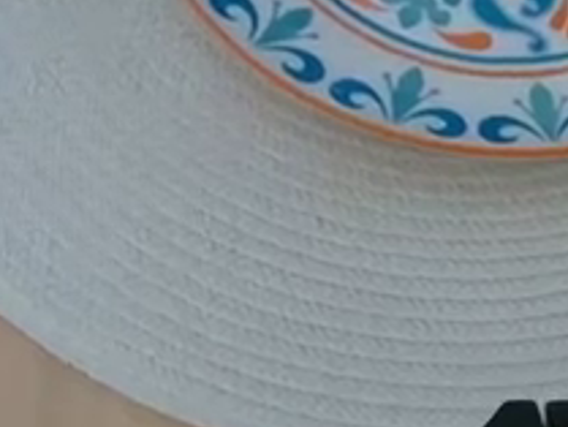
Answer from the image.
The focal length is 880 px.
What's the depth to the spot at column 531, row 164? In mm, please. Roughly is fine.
I'd estimate 231 mm.
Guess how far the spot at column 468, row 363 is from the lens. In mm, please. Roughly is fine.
Roughly 219 mm from the viewpoint.
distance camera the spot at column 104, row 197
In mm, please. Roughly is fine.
The camera is 241 mm from the spot at column 104, row 197.
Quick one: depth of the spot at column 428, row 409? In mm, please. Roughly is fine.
About 218 mm.
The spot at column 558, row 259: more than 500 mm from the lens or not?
No.
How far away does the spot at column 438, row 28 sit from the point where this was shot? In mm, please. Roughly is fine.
238 mm.
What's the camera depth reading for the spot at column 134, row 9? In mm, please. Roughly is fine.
About 254 mm from the camera.
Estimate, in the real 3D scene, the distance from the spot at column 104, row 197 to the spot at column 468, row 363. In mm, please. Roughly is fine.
About 103 mm.
